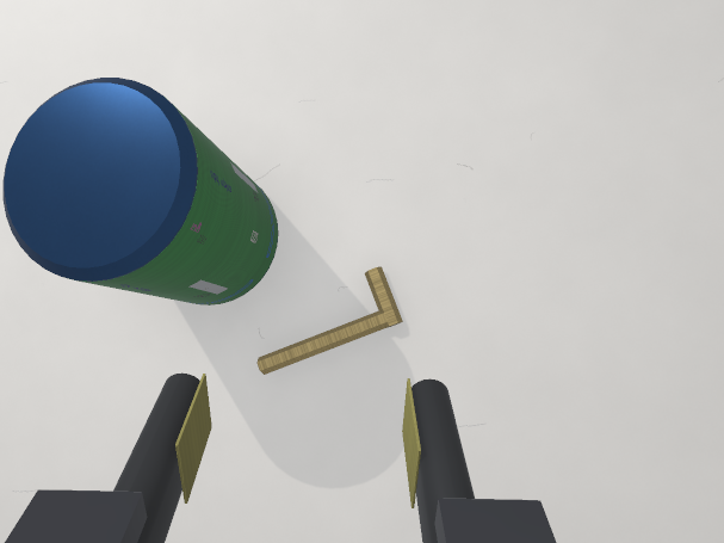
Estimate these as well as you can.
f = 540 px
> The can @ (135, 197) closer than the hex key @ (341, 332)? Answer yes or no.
yes
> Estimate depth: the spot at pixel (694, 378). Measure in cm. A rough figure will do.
26
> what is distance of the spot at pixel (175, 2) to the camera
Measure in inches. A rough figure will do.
13
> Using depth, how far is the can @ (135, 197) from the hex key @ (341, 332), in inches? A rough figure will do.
5
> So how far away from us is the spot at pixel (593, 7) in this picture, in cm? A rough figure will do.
29
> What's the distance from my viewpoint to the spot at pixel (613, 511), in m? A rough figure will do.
0.25
